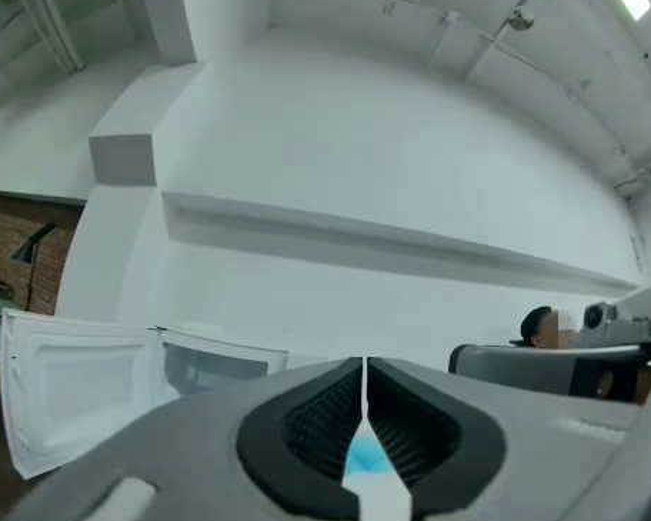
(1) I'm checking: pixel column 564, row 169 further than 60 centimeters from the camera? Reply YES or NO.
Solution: YES
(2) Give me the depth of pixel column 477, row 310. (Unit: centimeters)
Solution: About 93.1 centimeters.
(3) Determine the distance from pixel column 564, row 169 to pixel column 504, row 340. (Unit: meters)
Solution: approx 1.880 meters
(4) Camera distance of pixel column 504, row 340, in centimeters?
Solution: 89.4 centimeters.
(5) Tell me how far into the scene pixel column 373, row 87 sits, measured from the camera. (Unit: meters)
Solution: About 1.085 meters from the camera.
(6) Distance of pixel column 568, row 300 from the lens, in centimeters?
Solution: 98.8 centimeters from the camera.
